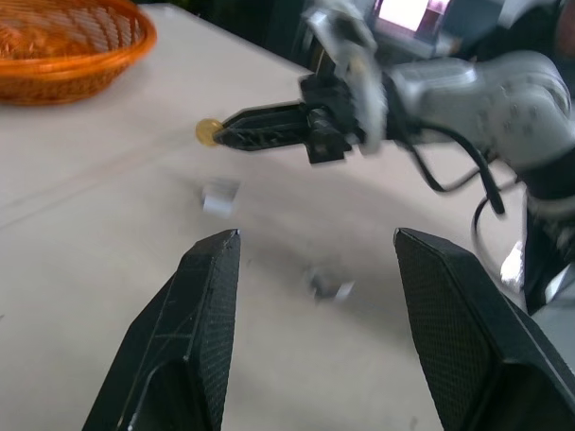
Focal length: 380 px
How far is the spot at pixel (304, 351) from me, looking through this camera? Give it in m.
0.255 m
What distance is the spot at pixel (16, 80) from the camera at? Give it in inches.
13.3 in
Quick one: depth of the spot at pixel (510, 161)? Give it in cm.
27.2 cm
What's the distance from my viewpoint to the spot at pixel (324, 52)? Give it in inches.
10.5 in
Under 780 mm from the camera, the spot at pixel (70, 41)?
yes
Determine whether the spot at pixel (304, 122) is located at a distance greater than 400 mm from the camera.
no
